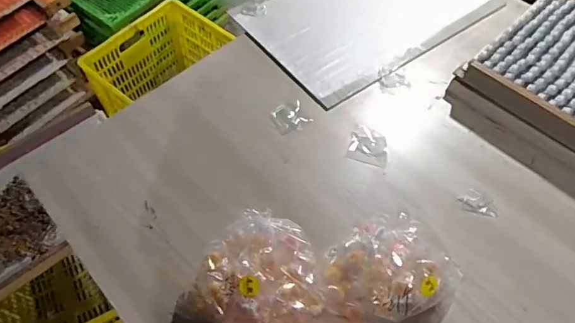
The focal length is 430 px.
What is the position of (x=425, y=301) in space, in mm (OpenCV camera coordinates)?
(209, 216, 676)

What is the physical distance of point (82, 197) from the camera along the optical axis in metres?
0.770

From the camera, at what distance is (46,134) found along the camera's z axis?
46.60 inches

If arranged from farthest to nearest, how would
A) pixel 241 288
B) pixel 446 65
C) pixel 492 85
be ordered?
pixel 446 65 > pixel 492 85 > pixel 241 288

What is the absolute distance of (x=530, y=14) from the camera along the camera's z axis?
1.012 metres

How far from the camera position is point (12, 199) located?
41.19 inches

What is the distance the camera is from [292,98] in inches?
36.84

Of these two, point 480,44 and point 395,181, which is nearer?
point 395,181

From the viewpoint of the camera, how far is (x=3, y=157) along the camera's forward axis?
43.61 inches

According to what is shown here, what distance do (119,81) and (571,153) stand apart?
1349mm

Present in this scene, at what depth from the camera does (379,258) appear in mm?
695

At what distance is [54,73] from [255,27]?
833 mm

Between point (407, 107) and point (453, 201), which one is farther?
point (407, 107)

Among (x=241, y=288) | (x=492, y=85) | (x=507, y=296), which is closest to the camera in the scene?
(x=241, y=288)

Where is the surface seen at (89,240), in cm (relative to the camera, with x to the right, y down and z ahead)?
(-35.6, 14.2, 74.0)

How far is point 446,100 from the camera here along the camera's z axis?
957mm

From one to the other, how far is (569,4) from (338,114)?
587 millimetres

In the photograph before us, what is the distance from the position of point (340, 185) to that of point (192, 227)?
0.967 feet

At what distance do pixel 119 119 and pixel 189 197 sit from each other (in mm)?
233

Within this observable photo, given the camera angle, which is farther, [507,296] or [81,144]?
[81,144]

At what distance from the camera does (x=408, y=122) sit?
923 millimetres

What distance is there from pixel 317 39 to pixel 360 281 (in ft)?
1.967

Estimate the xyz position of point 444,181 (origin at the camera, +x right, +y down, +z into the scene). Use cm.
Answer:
(29.5, 3.9, 84.8)
